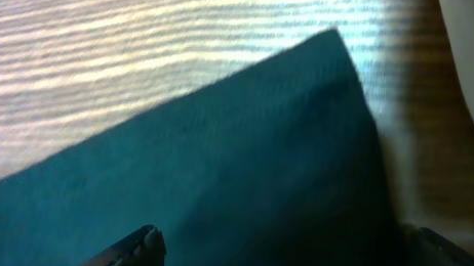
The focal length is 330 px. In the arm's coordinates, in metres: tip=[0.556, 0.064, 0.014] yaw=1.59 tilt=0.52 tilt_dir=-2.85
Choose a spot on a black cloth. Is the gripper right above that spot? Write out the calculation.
Black cloth: at (242, 167)
Spot straight below the gripper: (292, 229)
Error right in the image ≈ -0.018 m
Error up in the image ≈ 0.021 m
Image right, in the arm's axes = (cos(yaw), sin(yaw)) = (cos(1.59), sin(1.59)) = (-0.019, 1.000)
Image up, in the arm's axes = (-sin(yaw), cos(yaw)) = (-1.000, -0.019)
Move = error right × image right + error up × image up = -0.018 × (-0.019, 1.000) + 0.021 × (-1.000, -0.019) = (-0.021, -0.018) m
Target = tip + move = (0.556, 0.064) + (-0.021, -0.018) = (0.535, 0.046) m
Distance to move = √((-0.021)² + (-0.018)²) = 0.028 m
Lined up (within 0.02 m)? 0.028 ≥ 0.02, so no
